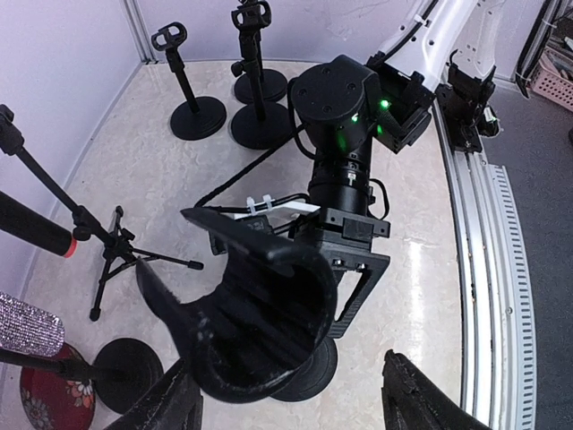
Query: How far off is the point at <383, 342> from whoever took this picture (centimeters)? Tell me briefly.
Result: 37.5 centimetres or so.
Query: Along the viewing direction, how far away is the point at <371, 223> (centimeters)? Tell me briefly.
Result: Roughly 25.3 centimetres.
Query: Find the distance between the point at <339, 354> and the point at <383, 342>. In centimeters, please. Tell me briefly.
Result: 5.9 centimetres or so.
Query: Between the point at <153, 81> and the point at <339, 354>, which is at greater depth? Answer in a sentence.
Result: The point at <153, 81>, it's more distant.
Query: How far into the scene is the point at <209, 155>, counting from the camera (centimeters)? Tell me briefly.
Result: About 53.9 centimetres from the camera.
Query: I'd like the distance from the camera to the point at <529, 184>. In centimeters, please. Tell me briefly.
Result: 48.3 centimetres from the camera.
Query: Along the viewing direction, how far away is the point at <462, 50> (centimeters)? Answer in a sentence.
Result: I'd estimate 42.4 centimetres.
